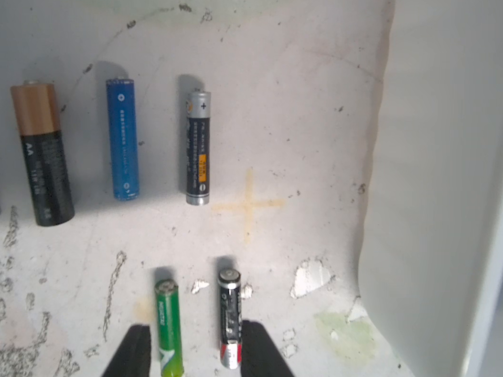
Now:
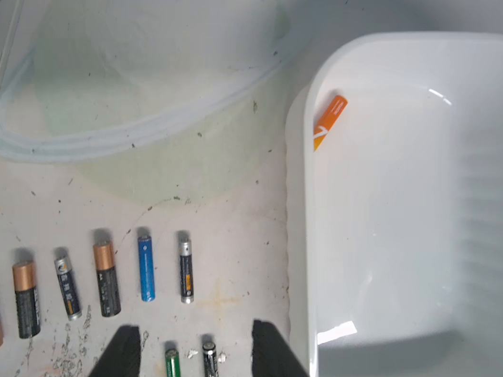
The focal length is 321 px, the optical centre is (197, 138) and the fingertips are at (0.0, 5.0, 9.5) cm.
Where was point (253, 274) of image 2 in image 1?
[310, 162]
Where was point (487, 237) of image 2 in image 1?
out of view
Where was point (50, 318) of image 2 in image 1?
out of view
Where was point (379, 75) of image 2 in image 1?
out of view
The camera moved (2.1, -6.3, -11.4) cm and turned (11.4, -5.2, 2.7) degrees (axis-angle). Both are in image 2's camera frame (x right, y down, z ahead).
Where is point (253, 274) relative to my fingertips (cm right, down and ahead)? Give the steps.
Same point in image 1: (310, 162)
Lens distortion: small
With the camera's turn undone = (310, 162) rotated by (-11.4, 5.2, -2.7) degrees = (351, 224)
Parallax in x = 351 - 253 = 98 px
Pixels from centre = 351 - 197 = 154 px
Depth = (focal length × move right - pixels from centre × move ahead) / parallax = (321 × 2.1 - 154 × (-11.4)) / 98 = (674.1 - (-1755.6)) / 98 = 2429.7 / 98 = 24.8 cm
Right of the camera ≈ 4.3 cm
Down from the camera ≈ 9.8 cm
Offset = (right, down, depth) - fingertips = (4.3, 9.8, 24.8) - (0.0, 5.0, 9.5) = (4.3, 4.8, 15.3) cm
Would closing now pinch that exact spot? no
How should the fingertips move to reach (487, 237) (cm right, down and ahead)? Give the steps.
Same point in image 1: out of view, so can't triangulate
Depth ≈ 23.3 cm
Right of the camera ≈ 21.1 cm
Down from the camera ≈ 6.7 cm
Offset = (right, down, depth) - fingertips = (21.1, 6.7, 23.3) - (0.0, 5.0, 9.5) = (21.1, 1.7, 13.8) cm
Would closing now pinch that exact spot? no
